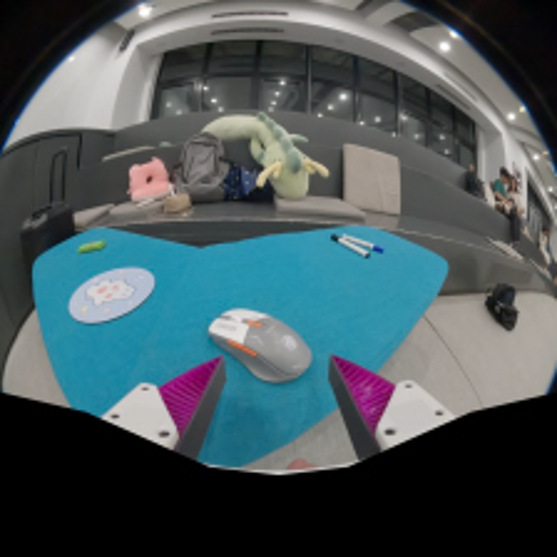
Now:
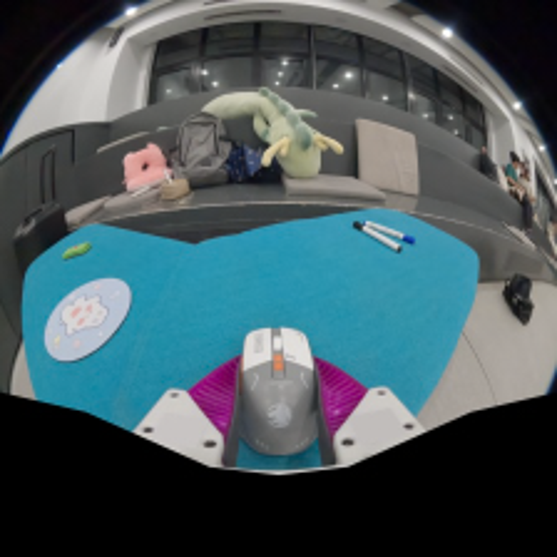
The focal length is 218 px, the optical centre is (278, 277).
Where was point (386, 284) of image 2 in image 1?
[352, 278]
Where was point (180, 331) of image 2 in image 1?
[198, 301]
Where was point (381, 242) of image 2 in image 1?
[353, 250]
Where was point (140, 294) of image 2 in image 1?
[162, 279]
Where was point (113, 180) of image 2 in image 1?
[117, 189]
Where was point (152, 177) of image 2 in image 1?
[156, 190]
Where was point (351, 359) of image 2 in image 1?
[320, 319]
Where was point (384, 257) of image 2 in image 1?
[353, 262]
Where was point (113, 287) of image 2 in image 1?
[136, 273]
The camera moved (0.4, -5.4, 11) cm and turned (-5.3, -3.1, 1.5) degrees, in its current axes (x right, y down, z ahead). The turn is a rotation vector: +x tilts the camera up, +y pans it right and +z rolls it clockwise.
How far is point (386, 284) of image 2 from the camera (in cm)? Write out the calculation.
In image 1: (352, 278)
Lens distortion: too large to triangulate
Estimated depth ≈ 31.9 cm
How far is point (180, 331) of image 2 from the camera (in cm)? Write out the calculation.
In image 1: (198, 301)
Lens distortion: too large to triangulate
Estimated depth ≈ 22.9 cm
